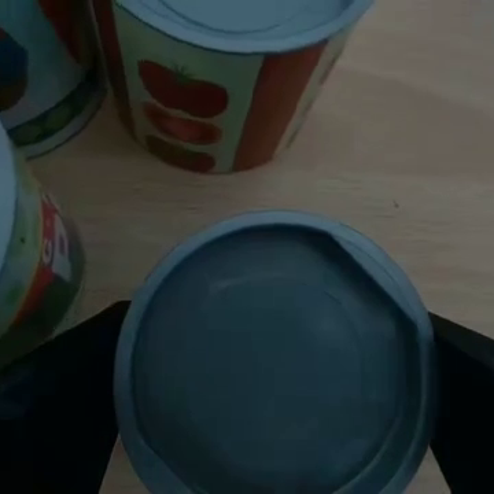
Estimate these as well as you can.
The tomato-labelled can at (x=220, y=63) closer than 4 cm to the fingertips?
no
